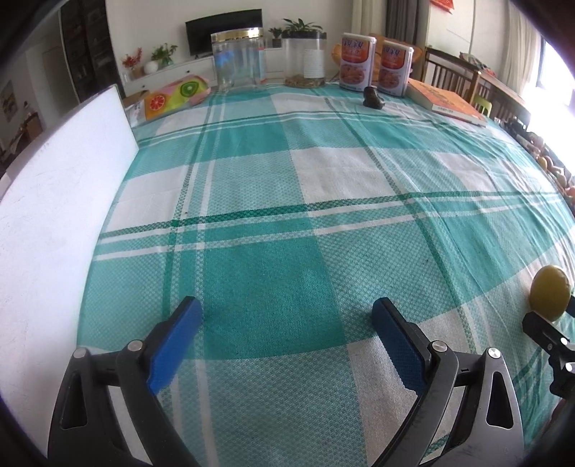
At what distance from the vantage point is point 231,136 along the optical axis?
226 mm

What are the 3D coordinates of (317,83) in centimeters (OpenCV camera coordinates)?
(6.0, -28.7, 33.6)

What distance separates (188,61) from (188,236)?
2.75 metres

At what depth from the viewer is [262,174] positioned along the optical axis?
18.1 cm

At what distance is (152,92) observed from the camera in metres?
0.28

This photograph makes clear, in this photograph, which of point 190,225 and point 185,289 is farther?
point 190,225

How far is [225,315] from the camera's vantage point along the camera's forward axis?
0.11 metres

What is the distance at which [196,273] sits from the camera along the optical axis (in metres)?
0.13

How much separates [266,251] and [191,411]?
0.10 m

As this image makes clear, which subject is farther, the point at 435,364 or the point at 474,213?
the point at 474,213

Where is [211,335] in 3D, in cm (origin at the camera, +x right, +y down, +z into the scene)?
(-3.9, 5.2, 10.5)

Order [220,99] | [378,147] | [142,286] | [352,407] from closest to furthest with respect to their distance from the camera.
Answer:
1. [352,407]
2. [142,286]
3. [378,147]
4. [220,99]

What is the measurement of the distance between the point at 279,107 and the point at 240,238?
0.739 ft

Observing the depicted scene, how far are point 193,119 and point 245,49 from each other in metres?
0.16

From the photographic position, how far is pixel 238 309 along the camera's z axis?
0.374 feet

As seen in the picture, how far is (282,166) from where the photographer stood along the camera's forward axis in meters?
0.19

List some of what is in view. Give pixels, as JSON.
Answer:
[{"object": "white board", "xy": [53, 222]}]

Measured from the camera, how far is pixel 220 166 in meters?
0.19
